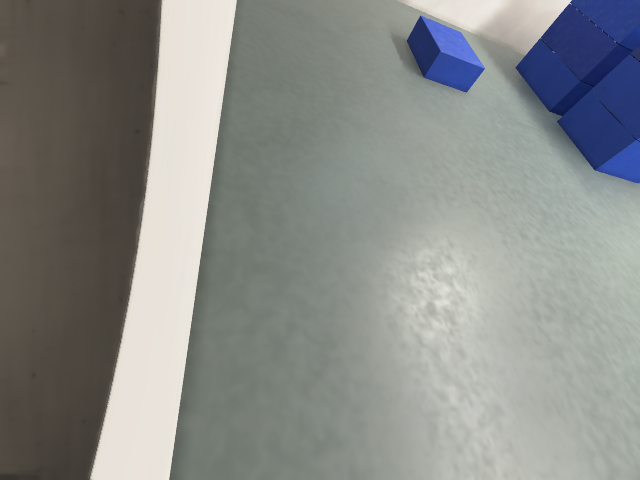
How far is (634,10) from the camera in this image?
2.444 metres

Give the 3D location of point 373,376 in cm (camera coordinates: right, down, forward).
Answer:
(16.0, 40.8, 98.5)

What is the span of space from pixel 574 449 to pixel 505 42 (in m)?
4.073

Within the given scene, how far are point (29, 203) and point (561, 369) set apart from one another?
1622mm

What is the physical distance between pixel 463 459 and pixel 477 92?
259.4 centimetres

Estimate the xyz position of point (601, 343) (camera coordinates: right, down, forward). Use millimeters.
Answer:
(1225, 450, 1435)

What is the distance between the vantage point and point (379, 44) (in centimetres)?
245.8

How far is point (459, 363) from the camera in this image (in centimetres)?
111.8

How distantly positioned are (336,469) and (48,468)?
0.744 meters

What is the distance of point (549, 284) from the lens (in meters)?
1.541

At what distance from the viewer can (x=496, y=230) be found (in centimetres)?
163.6

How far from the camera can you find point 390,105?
77.97 inches

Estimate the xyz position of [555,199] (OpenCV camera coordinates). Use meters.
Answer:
(1.463, -0.252, 2.049)

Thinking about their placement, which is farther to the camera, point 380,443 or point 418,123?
point 418,123

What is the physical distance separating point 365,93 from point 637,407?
75.93 inches

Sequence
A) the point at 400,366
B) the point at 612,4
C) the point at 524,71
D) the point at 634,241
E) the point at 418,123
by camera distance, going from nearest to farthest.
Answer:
the point at 400,366
the point at 418,123
the point at 634,241
the point at 612,4
the point at 524,71

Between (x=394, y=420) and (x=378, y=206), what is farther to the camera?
(x=378, y=206)

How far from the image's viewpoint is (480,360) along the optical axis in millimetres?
1156

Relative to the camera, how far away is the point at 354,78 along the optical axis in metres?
2.013

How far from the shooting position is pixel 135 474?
0.104ft

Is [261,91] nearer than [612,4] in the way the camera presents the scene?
Yes

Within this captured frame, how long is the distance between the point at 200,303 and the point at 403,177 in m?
1.121

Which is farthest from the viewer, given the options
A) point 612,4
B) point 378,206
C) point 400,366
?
point 612,4
